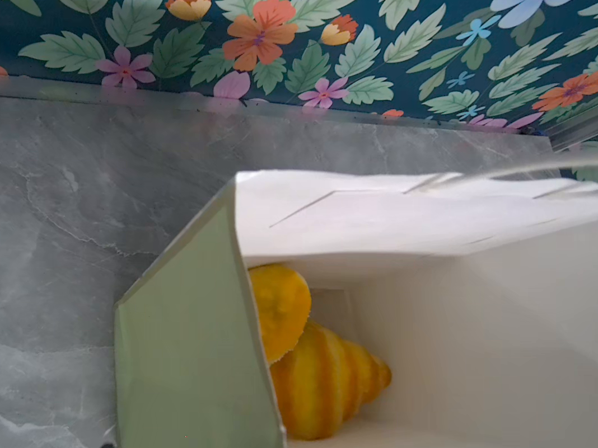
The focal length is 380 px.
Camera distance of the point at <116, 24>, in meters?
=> 0.321
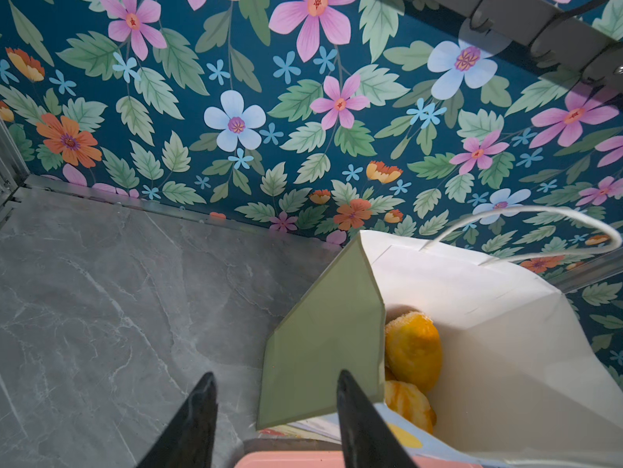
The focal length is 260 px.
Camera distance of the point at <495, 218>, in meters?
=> 0.573
